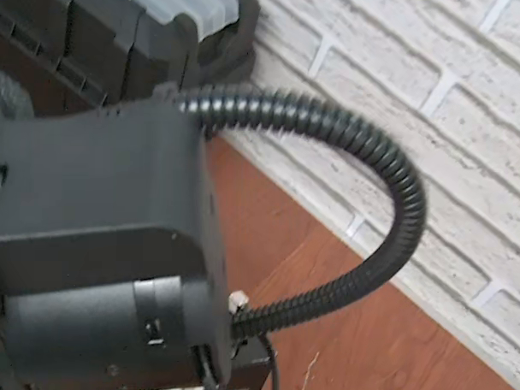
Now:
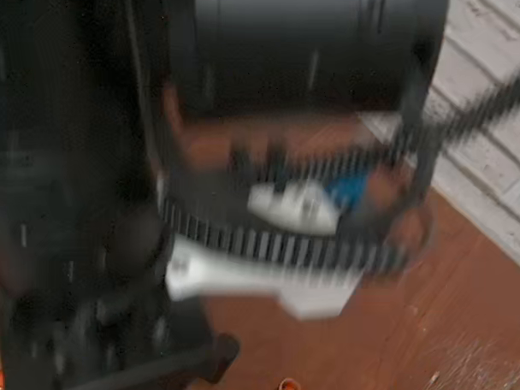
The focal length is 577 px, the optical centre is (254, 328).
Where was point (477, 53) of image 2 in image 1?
[440, 177]
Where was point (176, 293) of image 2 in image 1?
moved
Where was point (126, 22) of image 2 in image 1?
moved
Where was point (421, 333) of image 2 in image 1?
out of view
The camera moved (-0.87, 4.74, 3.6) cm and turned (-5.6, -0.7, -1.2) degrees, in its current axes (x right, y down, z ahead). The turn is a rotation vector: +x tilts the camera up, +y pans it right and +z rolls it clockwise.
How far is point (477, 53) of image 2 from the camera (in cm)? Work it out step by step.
In image 1: (440, 177)
Lens distortion: small, but non-square pixels can throw off triangulation
Depth ≈ 58.0 cm
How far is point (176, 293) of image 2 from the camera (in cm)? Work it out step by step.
In image 1: it moved, so can't triangulate
Depth ≈ 17.8 cm
